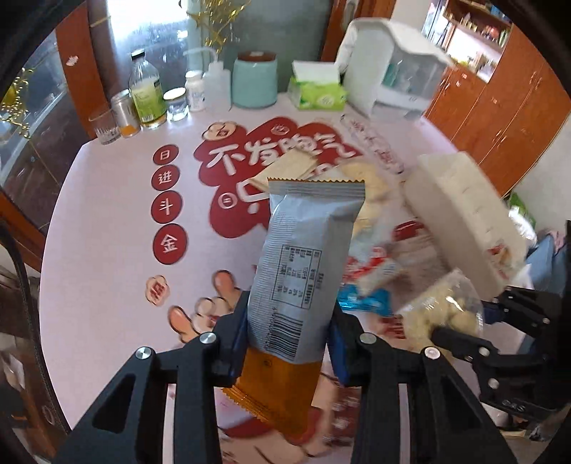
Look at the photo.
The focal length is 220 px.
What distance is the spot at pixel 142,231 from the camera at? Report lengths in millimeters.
around 279 millimeters
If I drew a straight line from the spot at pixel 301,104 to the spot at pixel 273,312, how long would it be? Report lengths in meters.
around 0.511 meters
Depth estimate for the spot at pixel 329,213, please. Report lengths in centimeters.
around 9.2 centimeters
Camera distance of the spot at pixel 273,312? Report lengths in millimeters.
around 93 millimeters
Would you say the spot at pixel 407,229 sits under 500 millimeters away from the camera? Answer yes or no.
yes
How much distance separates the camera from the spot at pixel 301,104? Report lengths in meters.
around 0.451 meters
